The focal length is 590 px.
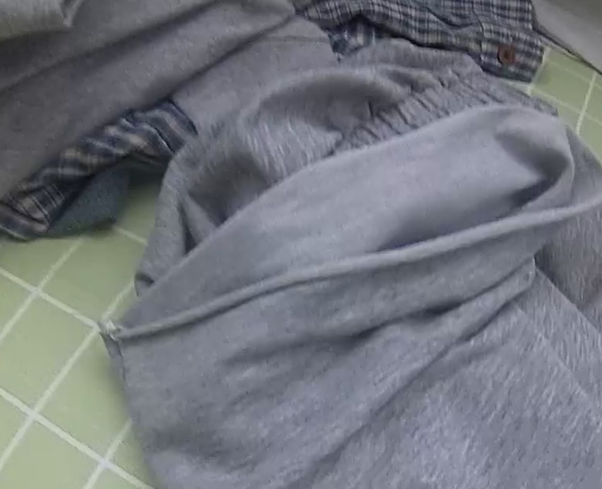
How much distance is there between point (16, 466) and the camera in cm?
20.2

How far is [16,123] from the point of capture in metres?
0.238

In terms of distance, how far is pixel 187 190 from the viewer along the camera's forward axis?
0.724 feet

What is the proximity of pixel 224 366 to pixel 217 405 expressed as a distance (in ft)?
0.043

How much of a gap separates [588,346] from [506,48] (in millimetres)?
222

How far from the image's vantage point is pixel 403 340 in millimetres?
189

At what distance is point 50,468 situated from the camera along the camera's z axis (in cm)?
20.2

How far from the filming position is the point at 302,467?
171 millimetres

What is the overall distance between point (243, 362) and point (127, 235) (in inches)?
4.58

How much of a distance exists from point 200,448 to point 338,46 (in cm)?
23.6

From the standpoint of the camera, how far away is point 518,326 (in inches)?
8.21

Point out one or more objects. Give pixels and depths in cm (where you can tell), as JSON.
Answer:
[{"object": "checked shirt", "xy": [429, 15], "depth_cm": 35.1}, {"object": "sweatpants", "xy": [429, 382]}]

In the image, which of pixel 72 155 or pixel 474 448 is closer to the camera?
pixel 474 448

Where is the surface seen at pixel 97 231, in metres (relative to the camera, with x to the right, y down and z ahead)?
(-0.097, -0.009, 0.272)

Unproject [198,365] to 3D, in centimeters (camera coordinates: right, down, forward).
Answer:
(-3.4, 3.9, 18.8)

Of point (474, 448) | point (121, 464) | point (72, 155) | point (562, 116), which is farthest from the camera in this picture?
point (562, 116)

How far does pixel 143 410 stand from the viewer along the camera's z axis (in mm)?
196

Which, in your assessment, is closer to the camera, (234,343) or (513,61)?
(234,343)
